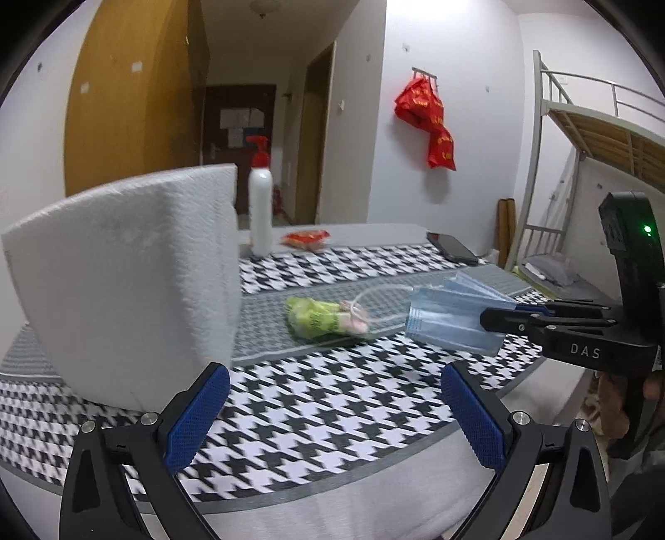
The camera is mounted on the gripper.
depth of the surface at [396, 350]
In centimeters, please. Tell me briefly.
The surface at [396, 350] sits 24.6 centimeters from the camera.

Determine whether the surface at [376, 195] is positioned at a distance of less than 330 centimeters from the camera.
Yep.

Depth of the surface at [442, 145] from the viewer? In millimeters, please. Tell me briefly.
The camera is separated from the surface at [442, 145] by 1307 millimeters.

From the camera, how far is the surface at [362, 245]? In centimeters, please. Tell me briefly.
From the lens, the surface at [362, 245] is about 49.9 centimeters away.

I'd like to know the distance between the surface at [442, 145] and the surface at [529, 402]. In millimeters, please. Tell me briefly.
Measured in 3D, the distance from the surface at [442, 145] to the surface at [529, 402] is 1585 millimeters.

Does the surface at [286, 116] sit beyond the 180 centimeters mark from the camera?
Yep.

